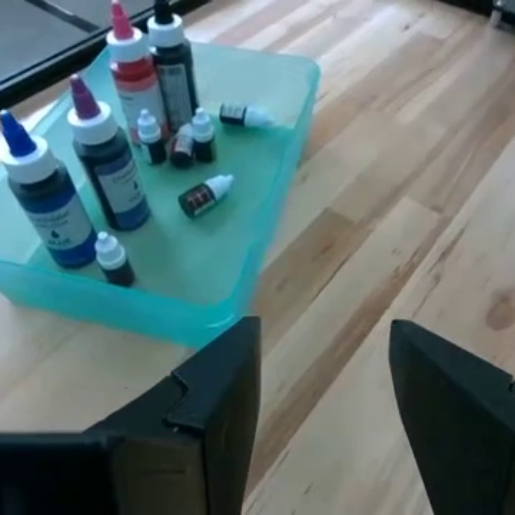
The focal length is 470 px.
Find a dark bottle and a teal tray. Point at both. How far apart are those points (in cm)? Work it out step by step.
Dark bottle: pixel (170, 49), depth ≈ 36.1 cm
Teal tray: pixel (196, 256), depth ≈ 34.3 cm
Offset in the image plane ≈ 16.4 cm
Depth offset = 36.1 - 34.3 = 1.8 cm
Straight-line distance = √(offset in the image plane² + depth offset²) = √(16.4² + 1.8²) = 16.5 cm
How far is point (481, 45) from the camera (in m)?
0.54
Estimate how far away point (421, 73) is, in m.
0.50
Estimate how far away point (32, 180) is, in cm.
26.8
